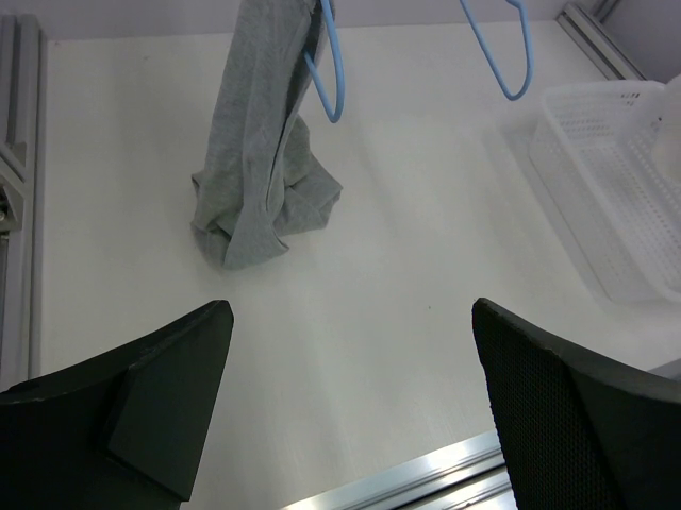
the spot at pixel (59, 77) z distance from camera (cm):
59.5
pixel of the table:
(372, 244)
